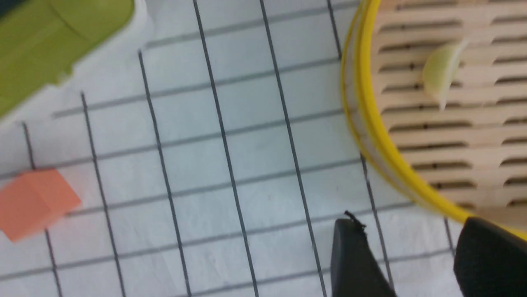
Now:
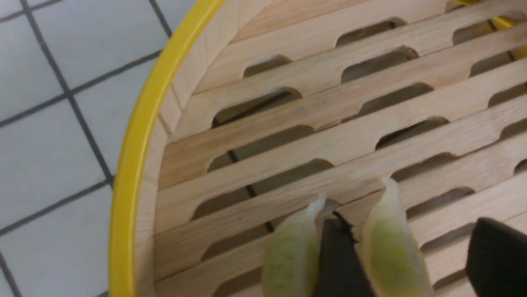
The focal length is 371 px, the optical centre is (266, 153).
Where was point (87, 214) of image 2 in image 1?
[302, 41]
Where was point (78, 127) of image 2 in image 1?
out of view
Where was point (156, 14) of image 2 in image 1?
out of view
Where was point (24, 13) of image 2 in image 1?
out of view
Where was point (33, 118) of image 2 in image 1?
out of view
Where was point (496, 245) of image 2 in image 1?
on the gripper
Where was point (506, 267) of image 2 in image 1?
on the gripper
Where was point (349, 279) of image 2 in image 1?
on the gripper
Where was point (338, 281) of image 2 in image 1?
on the gripper
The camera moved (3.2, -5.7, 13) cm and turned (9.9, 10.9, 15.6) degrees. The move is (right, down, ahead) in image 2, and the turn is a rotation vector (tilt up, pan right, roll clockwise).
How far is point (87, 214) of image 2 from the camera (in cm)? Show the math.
Same point in image 1: (302, 41)
Lens distortion: small
Corrected for the turn = (302, 41) rotated by (-9.9, -10.9, -15.6) degrees = (210, 111)
Disparity in x = 210 − 87 = 123 px
Pixels from centre = 210 − 266 = -56 px
Depth = (focal length × move right − pixels from centre × move ahead) ÷ disparity = (371 × 3.2 − (-56) × 13) ÷ 123 = (1187.2 − (-728)) ÷ 123 = 1915.2 ÷ 123 = 15.6 cm
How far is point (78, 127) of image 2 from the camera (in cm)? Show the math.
Same point in image 1: out of view, so can't triangulate
Depth ≈ 16.2 cm
